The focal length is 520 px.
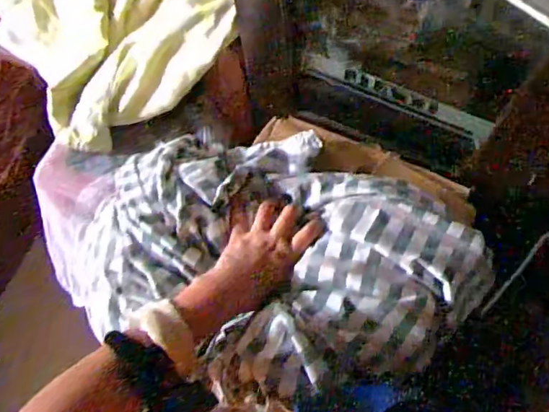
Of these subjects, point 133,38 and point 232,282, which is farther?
point 133,38

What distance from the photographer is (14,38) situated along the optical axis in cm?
117.1

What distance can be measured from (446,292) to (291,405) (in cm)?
19.3

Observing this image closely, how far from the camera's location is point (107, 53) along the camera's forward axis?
2.707 feet

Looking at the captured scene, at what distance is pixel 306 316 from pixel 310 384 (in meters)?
0.06

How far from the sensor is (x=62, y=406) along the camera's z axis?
43.0 cm

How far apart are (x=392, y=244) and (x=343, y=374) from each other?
14.1cm

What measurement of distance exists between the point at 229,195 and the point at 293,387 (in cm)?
22.9

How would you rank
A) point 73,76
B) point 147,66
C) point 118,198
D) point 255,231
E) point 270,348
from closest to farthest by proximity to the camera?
point 270,348 < point 255,231 < point 118,198 < point 147,66 < point 73,76

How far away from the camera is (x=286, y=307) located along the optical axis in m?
0.51

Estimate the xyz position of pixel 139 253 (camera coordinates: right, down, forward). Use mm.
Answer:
(-148, 53, 590)

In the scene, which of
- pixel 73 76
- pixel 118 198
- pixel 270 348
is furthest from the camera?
pixel 73 76

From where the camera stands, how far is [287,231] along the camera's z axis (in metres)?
0.57

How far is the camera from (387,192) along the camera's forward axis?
22.33 inches

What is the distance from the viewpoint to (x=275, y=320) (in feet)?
1.63

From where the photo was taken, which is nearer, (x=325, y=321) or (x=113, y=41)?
(x=325, y=321)

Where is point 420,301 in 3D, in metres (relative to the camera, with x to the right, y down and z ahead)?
(0.150, 0.098, 0.521)

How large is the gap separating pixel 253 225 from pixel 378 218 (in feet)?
0.45

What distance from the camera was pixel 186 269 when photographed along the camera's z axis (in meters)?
0.57

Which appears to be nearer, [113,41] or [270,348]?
[270,348]

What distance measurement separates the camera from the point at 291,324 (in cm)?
49.4

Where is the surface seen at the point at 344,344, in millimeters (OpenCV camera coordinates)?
(67, 132, 491)

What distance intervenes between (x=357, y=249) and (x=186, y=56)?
39.8 centimetres
